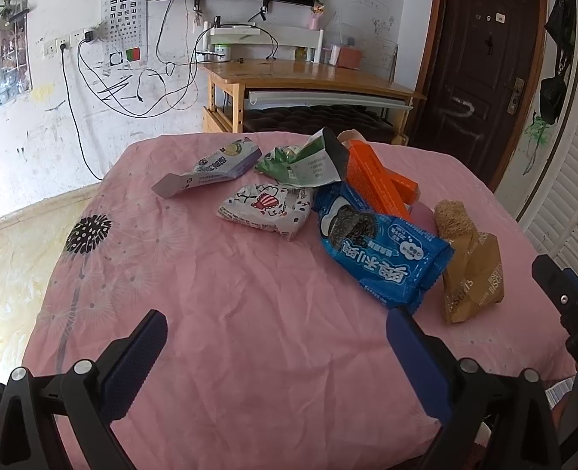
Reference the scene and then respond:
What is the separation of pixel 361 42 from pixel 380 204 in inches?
75.26

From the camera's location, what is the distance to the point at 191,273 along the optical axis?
17.3 centimetres

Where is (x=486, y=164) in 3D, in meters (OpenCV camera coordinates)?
(1.356, -0.482, 1.390)

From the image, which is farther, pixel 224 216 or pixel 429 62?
pixel 429 62

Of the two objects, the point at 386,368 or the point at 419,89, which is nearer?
the point at 386,368

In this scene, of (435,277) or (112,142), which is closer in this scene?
(435,277)

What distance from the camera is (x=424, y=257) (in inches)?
6.14

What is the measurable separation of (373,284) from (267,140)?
0.834 ft

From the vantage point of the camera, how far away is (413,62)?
5.136 feet

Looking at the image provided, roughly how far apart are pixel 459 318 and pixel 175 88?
1539 mm

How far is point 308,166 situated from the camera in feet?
0.62

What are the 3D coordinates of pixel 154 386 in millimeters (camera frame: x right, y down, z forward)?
(-72, 83, 113)

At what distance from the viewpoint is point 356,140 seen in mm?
234

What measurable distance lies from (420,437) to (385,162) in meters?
0.34

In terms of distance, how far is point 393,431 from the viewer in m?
0.11

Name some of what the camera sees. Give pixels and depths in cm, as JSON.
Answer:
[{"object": "pink-clothed worktop", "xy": [255, 331], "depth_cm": 15.0}]

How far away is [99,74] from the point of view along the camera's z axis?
0.93 metres

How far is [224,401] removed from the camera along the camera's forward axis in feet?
0.38
